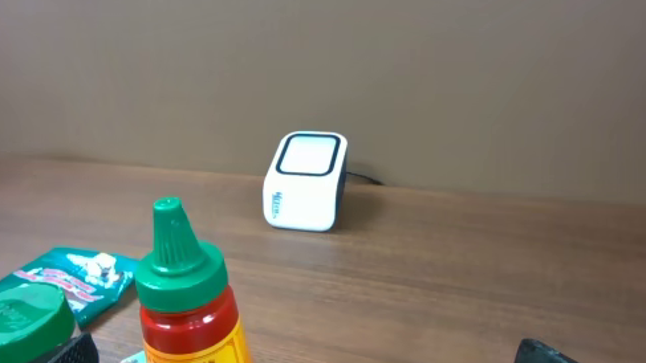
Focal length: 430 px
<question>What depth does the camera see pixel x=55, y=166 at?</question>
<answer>approximately 76.3 centimetres</answer>
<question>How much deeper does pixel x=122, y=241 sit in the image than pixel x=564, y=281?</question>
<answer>approximately 8.5 centimetres</answer>
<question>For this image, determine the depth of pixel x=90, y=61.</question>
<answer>approximately 69.4 centimetres</answer>
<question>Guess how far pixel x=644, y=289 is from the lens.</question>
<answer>approximately 41.1 centimetres</answer>
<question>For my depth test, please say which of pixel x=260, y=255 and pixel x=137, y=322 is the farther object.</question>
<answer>pixel x=260, y=255</answer>
